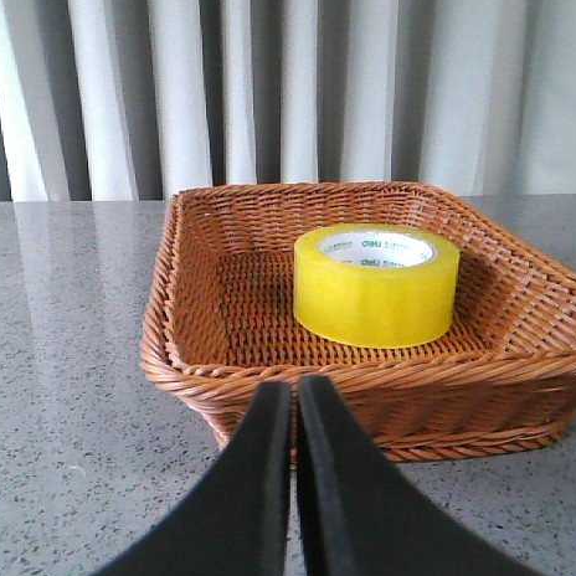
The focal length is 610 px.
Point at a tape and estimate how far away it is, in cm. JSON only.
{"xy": [374, 286], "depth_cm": 36.6}
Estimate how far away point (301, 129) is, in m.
0.74
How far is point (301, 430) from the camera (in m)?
0.10
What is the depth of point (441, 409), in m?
0.28
